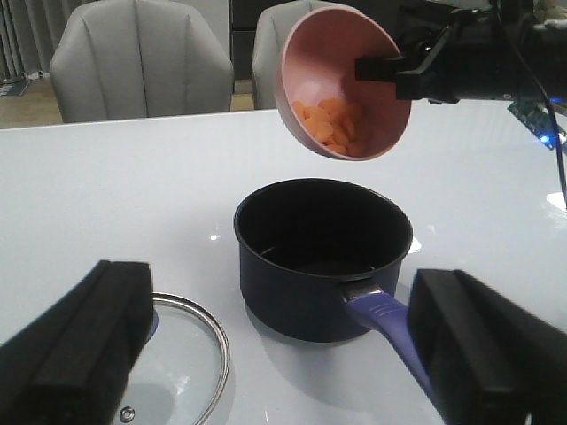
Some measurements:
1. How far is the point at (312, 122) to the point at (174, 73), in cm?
Roughly 98.5 centimeters in a straight line.
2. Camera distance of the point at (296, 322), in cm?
The depth is 38.5 centimeters.
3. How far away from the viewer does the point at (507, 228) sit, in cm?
Looks like 57.2 centimeters.
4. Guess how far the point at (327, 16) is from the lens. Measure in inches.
Looks like 14.7 inches.
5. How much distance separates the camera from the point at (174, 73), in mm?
Estimated at 1274 millimeters.
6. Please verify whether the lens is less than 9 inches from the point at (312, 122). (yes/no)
no
